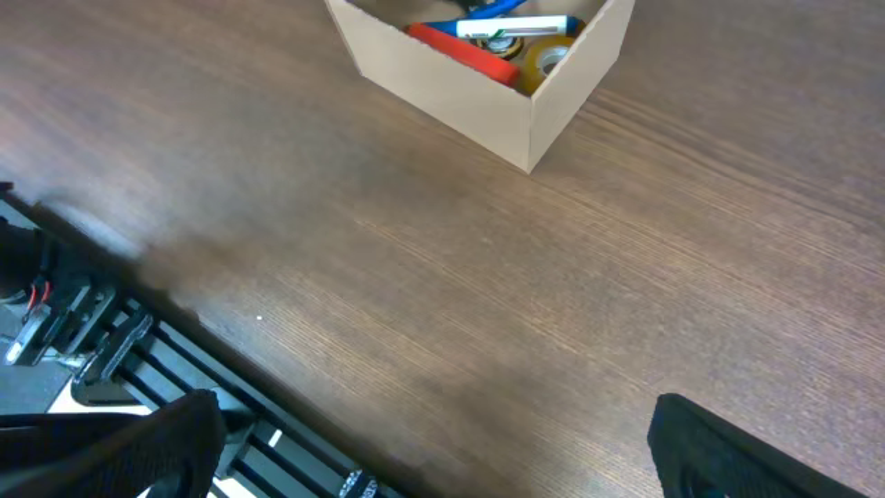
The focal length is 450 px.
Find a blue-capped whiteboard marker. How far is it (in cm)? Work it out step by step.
Location: (539, 25)
Edges: (437, 29), (578, 24)
Span in the image = √((578 − 437)² + (29 − 24)²) = 141 px
True span ≈ 12.1 cm
Depth = focal length × true span ÷ span in the image = 450 × 12.1 ÷ 141 = 38.6 cm
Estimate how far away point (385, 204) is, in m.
0.39
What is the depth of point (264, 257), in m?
0.39
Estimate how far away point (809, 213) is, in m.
0.33
